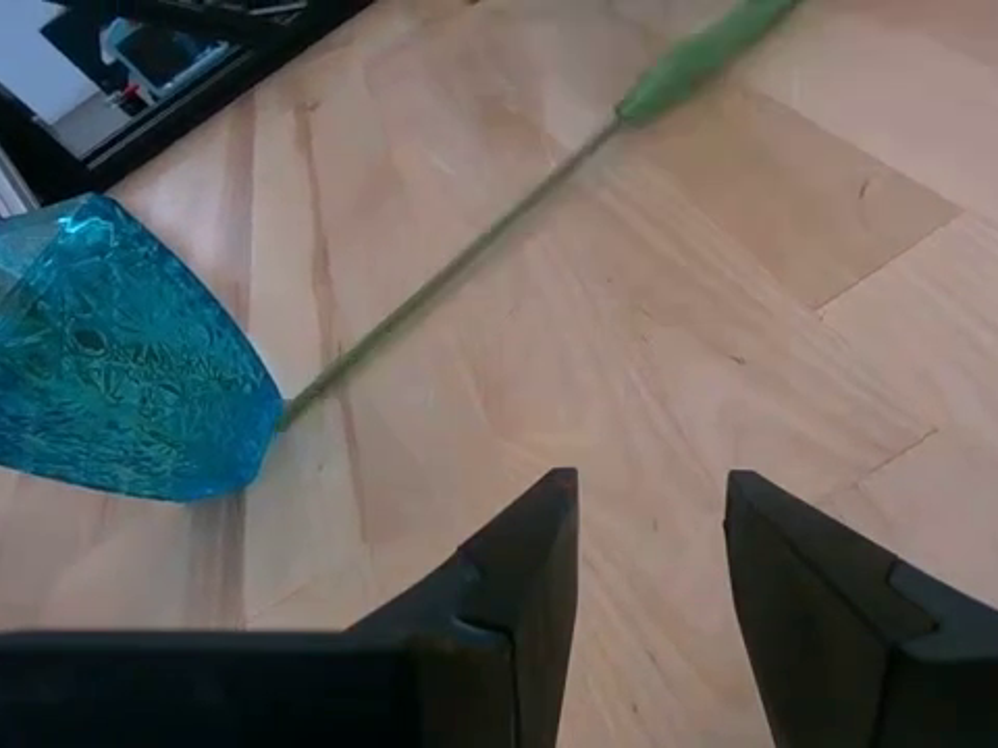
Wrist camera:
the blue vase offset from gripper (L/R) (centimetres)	left: 15.4
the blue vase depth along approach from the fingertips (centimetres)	8.6
